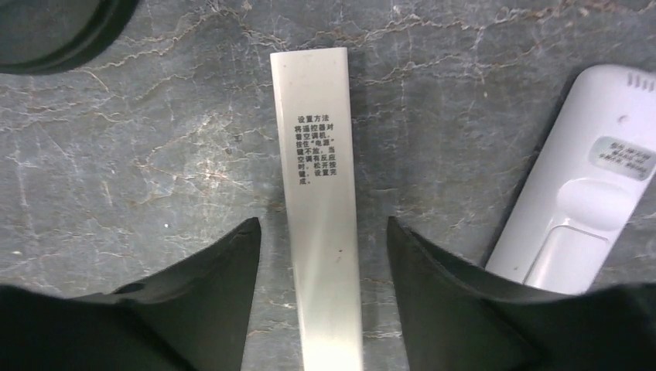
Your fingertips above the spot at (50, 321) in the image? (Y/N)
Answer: Y.
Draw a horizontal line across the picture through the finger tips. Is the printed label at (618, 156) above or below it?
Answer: The printed label at (618, 156) appears above the finger tips in the picture.
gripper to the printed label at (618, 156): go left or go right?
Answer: Should be right.
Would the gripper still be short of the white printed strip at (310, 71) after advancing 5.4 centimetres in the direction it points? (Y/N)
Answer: N
